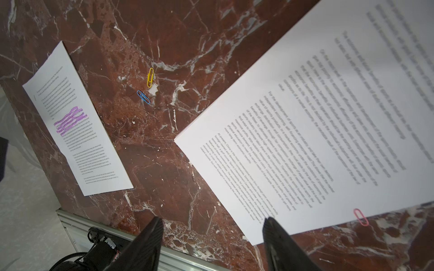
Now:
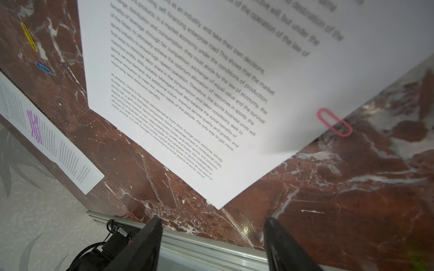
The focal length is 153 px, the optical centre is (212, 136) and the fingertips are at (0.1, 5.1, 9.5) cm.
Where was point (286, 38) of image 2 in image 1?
[351, 172]
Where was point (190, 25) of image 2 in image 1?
[301, 142]
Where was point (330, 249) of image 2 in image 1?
out of view
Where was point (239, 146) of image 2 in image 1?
[296, 210]
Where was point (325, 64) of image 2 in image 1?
[366, 191]
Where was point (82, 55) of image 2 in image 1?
[199, 112]
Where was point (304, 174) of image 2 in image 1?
[331, 237]
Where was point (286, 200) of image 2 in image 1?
[311, 250]
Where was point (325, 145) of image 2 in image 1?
[350, 225]
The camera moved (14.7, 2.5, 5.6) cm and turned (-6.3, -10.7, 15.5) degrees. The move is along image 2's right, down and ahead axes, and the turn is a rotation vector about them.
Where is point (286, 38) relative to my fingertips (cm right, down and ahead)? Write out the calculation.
Match in image 1: (351, 172)
Lens distortion: small
Without the rotation = (351, 172) rotated by (6.3, 10.7, -15.5) degrees = (417, 110)
Disparity in x = 417 - 286 = 131 px
Pixels from centre = 417 - 212 = 205 px
Depth = (focal length · move right - pixels from centre · move ahead) / disparity = (153 · 14.7 - 205 · 5.6) / 131 = (2249.1 - 1148) / 131 = 1101.1 / 131 = 8.4 cm
Right of the camera ≈ 4.1 cm
Down from the camera ≈ -5.1 cm
From the fingertips = (right, down, depth) - fingertips = (4.1, -5.1, 8.4) - (0.1, 5.1, 9.5) = (4.0, -10.2, -1.1) cm
Between the fingers? no
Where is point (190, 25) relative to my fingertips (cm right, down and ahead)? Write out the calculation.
Match in image 1: (301, 142)
Lens distortion: small
Without the rotation = (301, 142) rotated by (6.3, 10.7, -15.5) degrees = (341, 93)
Disparity in x = 341 - 190 = 151 px
Pixels from centre = 341 - 212 = 129 px
Depth = (focal length · move right - pixels from centre · move ahead) / disparity = (153 · 14.7 - 129 · 5.6) / 151 = (2249.1 - 722.4) / 151 = 1526.7 / 151 = 10.1 cm
Right of the camera ≈ -1.4 cm
Down from the camera ≈ -6.9 cm
From the fingertips = (right, down, depth) - fingertips = (-1.4, -6.9, 10.1) - (0.1, 5.1, 9.5) = (-1.5, -12.0, 0.6) cm
Between the fingers? no
